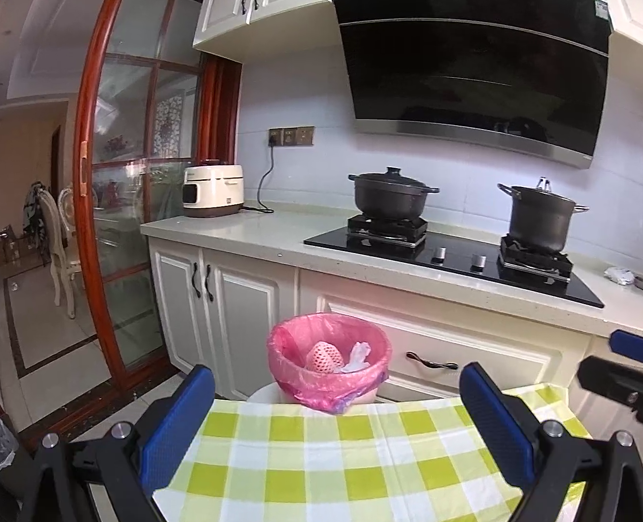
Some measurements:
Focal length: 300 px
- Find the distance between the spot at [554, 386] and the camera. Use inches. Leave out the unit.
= 19.3
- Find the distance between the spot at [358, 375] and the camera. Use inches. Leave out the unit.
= 19.0
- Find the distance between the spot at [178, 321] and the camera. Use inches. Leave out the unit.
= 44.8
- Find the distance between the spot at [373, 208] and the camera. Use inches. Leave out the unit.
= 33.4
